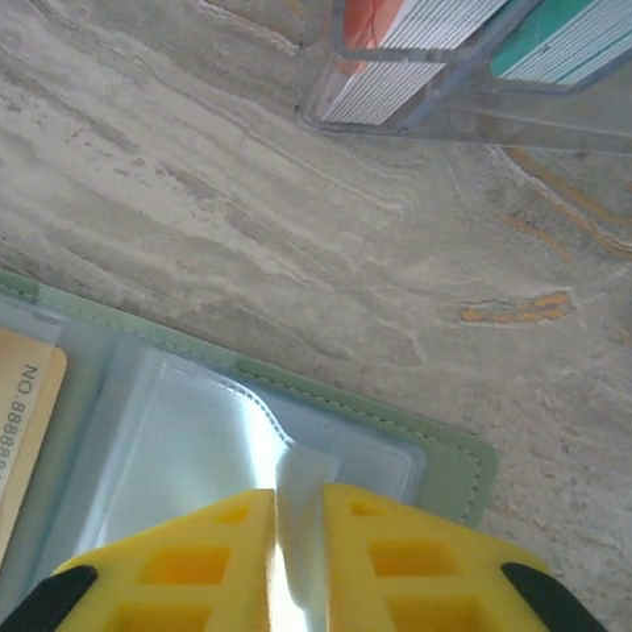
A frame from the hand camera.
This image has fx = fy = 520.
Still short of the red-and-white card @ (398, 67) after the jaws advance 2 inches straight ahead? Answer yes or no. No.
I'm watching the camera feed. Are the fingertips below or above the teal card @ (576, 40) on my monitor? Below.
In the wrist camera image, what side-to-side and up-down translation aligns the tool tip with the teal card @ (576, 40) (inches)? right: 1.5 / up: 3.0
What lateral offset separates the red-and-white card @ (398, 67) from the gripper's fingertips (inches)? right: 0.6
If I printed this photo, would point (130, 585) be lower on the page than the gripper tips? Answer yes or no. Yes.
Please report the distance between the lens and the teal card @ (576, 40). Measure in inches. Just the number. 2.8
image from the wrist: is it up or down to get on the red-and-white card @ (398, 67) up
